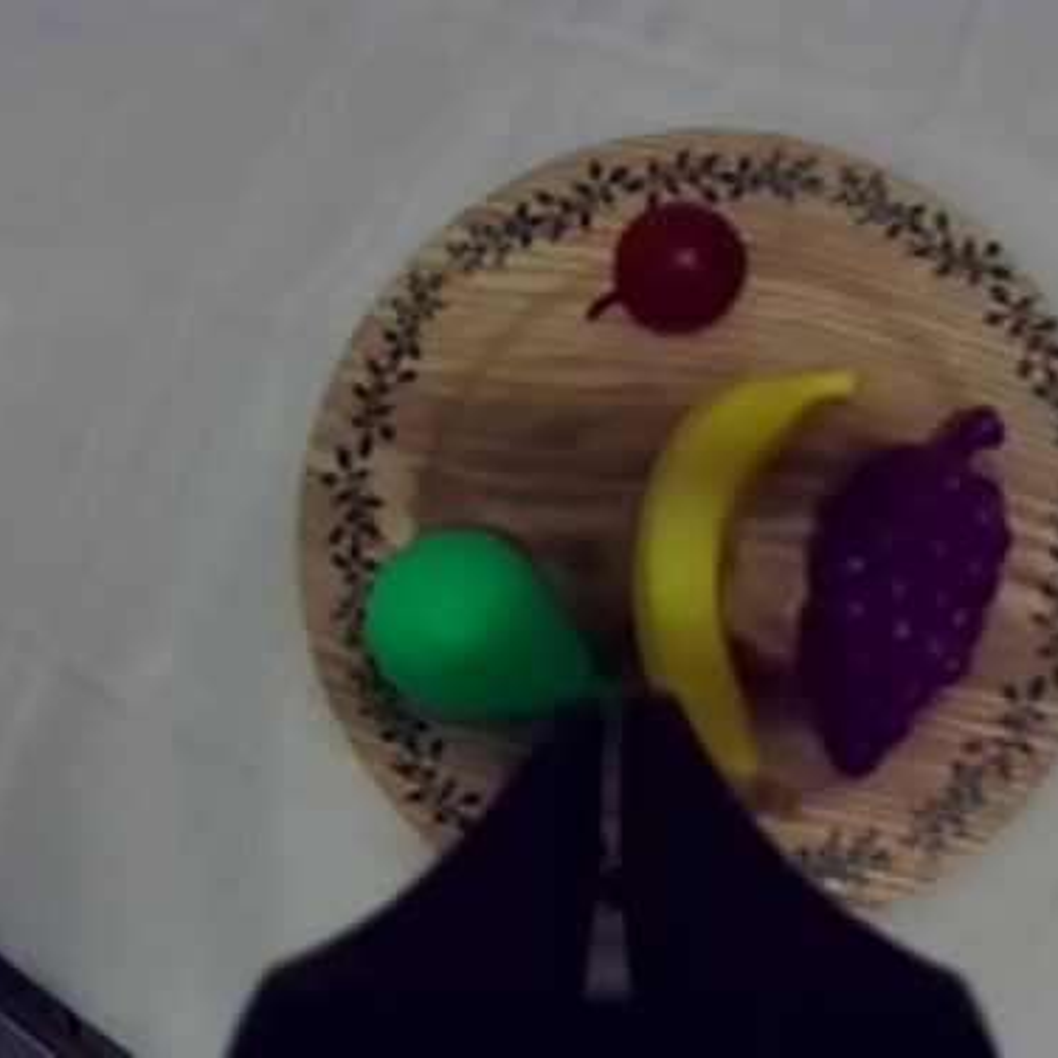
How wide is the pear seen at (465, 626) where the fingers would close on it (inches)? Just the number.
=> 2.5
In three-dimensional space, how far apart are the banana seen at (704, 564) and the pear seen at (465, 626) (inches)? Just the number.
=> 3.2
Which one is less deep in the scene, the pear seen at (465, 626) or the wooden board seen at (493, 423)?
=> pear
is the small red fruit seen at (676, 265) thinner than 4 inches across
Return a boolean.
=> true
Work out how far the small red fruit seen at (676, 265) is from the camera's viewpoint. Use inches. Just the number.
=> 14.6
